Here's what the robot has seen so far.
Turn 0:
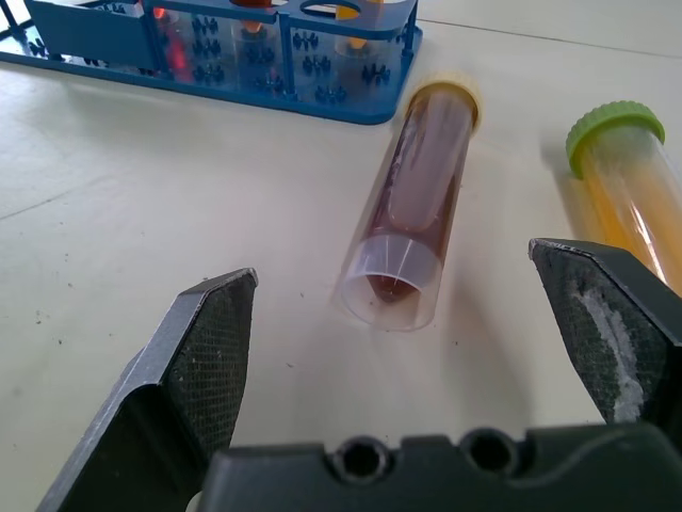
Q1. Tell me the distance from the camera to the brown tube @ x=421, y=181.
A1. 0.142 m

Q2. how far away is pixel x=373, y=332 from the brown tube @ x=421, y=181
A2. 0.054 m

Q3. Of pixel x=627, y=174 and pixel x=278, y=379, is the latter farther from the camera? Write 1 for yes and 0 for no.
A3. 0

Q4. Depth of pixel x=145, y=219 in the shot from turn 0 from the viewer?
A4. 0.147 m

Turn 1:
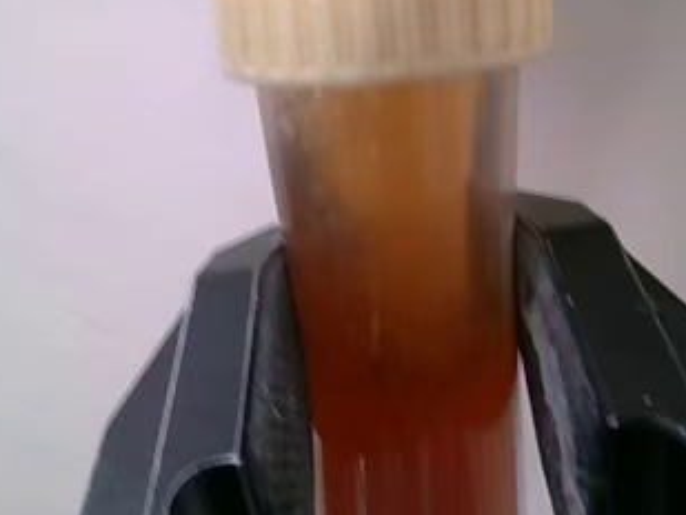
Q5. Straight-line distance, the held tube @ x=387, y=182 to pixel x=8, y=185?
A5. 0.136 m

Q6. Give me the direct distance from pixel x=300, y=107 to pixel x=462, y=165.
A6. 0.016 m

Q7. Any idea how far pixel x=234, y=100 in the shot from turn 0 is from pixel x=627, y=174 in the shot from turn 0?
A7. 0.172 m

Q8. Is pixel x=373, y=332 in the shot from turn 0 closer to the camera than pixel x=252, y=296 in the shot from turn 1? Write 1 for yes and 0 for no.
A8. 0

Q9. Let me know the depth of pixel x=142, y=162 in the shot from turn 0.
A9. 0.166 m

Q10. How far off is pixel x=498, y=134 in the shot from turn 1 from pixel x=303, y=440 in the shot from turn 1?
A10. 0.035 m

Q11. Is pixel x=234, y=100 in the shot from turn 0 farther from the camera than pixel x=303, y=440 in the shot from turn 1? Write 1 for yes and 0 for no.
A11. 1

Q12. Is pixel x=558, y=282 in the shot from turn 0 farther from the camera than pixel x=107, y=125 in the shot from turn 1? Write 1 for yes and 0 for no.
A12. 0

